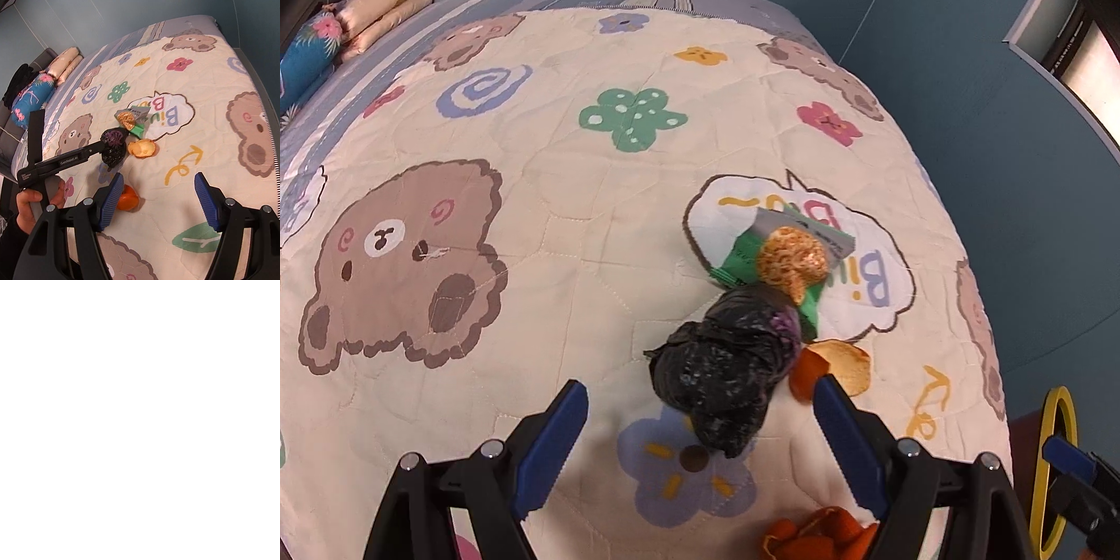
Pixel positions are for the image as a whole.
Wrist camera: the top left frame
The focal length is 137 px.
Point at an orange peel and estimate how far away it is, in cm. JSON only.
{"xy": [142, 148], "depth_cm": 27.7}
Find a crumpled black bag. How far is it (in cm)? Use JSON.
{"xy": [114, 148], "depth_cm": 27.9}
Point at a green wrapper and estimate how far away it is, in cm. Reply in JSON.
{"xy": [139, 129], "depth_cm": 30.1}
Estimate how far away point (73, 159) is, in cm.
16.5
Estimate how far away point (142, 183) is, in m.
0.25
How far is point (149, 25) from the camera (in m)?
1.15
